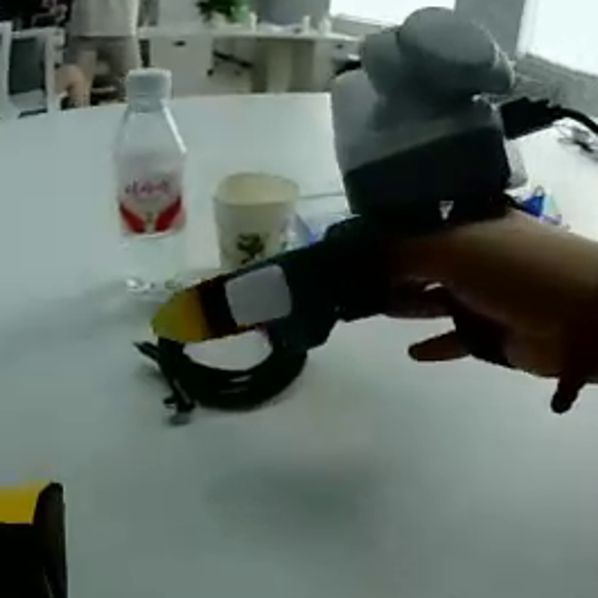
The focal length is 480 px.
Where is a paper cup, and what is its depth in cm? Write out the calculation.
Pixel: (244, 213)
Opposite edges: (215, 221), (292, 221)
Apparent span = 292 - 215 = 77 px
Real span: about 5.9 cm
Depth = focal length * real span / apparent span = 480 * 5.9 / 77 = 36.8 cm
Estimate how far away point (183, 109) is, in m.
0.887
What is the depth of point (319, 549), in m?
0.210
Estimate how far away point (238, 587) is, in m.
0.187
